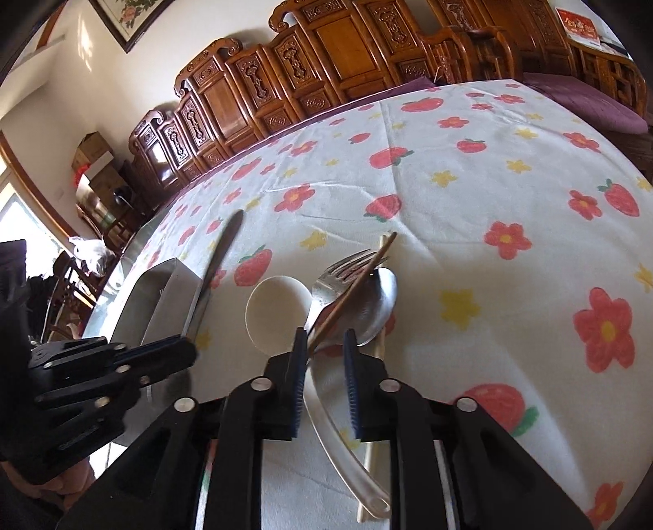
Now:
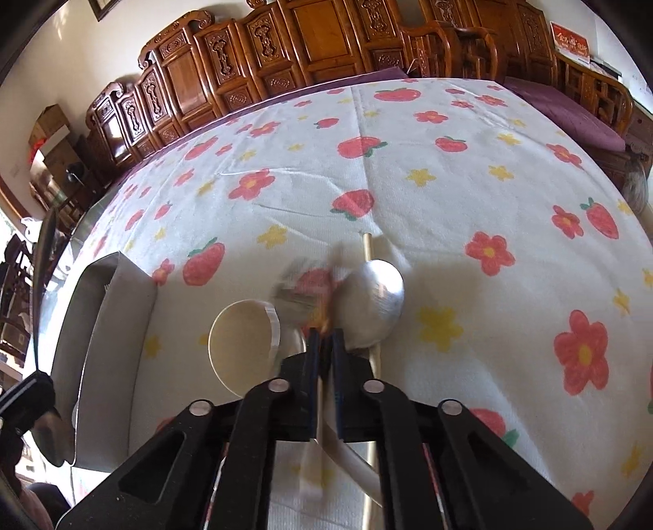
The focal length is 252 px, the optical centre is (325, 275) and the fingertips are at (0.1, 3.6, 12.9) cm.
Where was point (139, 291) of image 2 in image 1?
[194, 291]
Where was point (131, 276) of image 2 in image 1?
[187, 278]
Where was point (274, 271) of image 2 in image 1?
[314, 270]
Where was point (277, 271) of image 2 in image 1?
[317, 269]
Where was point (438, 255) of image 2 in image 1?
[458, 245]
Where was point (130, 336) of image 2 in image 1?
[184, 330]
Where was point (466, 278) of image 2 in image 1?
[484, 263]
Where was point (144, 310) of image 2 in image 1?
[198, 309]
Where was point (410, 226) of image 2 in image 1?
[433, 222]
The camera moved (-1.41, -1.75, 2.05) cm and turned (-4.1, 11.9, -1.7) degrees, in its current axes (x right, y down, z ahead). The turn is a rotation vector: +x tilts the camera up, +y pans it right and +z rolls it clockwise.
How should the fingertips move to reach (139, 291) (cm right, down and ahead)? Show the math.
Same point in image 1: (194, 291)
Lens distortion: too large to triangulate
Estimated depth ≈ 18.4 cm
Right of the camera ≈ -17.0 cm
Down from the camera ≈ 1.5 cm
From the fingertips = (right, down, depth) - fingertips = (-17.0, 1.5, 18.4) - (0.1, 3.6, 12.9) = (-17.1, -2.1, 5.5) cm
Between the fingers? no
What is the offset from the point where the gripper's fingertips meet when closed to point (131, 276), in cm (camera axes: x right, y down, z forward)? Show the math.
Same point in image 1: (187, 278)
Lens distortion: too large to triangulate
Estimated depth ≈ 17.7 cm
Right of the camera ≈ -17.4 cm
Down from the camera ≈ 0.1 cm
From the fingertips = (right, down, depth) - fingertips = (-17.4, 0.1, 17.7) - (0.1, 3.6, 12.9) = (-17.5, -3.5, 4.8) cm
Between the fingers? no
